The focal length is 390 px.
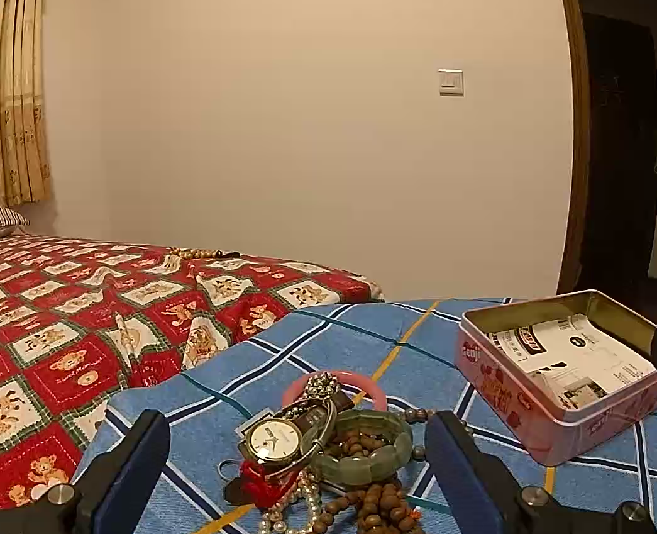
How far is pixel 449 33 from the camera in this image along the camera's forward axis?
116.1cm

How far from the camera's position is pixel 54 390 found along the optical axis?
26.9 centimetres

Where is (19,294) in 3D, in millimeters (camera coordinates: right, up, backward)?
(-575, -33, -556)

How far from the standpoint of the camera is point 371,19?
1.25 metres

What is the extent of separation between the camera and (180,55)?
1608 mm

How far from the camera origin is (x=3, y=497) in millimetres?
156

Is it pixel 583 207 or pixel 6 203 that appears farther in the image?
pixel 6 203

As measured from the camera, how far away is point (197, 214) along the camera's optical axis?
1.83 metres

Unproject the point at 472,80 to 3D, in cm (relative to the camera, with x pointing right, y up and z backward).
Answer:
(51.1, 66.5, -118.5)

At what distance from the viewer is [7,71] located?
131.7 centimetres

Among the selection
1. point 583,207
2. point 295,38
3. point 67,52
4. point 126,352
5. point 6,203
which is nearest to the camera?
point 126,352

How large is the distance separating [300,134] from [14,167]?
1.51 metres

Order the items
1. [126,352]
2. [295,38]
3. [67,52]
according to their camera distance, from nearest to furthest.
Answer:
[126,352]
[295,38]
[67,52]

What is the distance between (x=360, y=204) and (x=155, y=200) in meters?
1.14

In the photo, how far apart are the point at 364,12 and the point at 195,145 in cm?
99.4

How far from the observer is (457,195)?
1.33 meters

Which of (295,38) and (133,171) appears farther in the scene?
(133,171)

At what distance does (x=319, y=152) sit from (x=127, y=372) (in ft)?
4.30

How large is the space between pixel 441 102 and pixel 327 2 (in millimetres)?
611

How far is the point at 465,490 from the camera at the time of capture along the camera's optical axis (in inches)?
3.07

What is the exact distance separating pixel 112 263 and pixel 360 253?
1.02 metres

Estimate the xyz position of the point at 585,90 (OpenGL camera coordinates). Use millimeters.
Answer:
(883, 629, -1012)

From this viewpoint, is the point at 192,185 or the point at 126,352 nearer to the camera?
the point at 126,352
